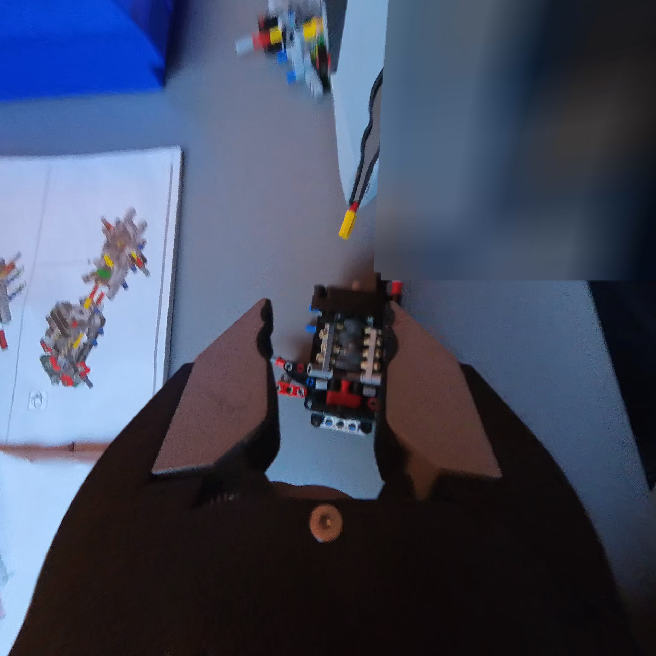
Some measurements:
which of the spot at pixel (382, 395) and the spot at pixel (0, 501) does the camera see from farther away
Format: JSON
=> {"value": "spot at pixel (0, 501)"}
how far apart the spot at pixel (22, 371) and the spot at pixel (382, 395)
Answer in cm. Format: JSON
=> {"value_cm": 30.0}
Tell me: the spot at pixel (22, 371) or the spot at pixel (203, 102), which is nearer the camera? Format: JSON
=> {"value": "spot at pixel (22, 371)"}
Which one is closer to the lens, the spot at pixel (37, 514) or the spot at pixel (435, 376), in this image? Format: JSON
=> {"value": "spot at pixel (435, 376)"}
